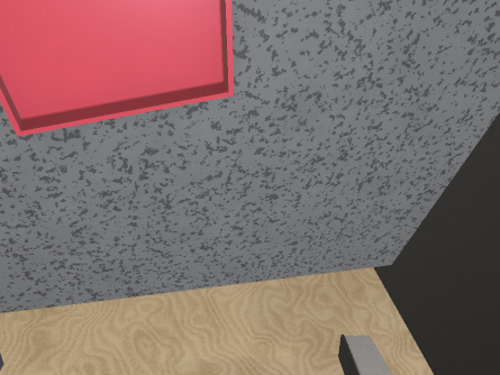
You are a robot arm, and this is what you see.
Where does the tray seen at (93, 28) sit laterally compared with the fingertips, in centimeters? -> 8.2 centimeters to the left.
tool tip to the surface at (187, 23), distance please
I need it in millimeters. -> It measures 327 millimeters.
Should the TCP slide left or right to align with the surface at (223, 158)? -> The answer is right.
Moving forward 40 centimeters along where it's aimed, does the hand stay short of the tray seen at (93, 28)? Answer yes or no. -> no
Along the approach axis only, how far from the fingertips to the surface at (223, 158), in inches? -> 15.4 inches along the approach axis.
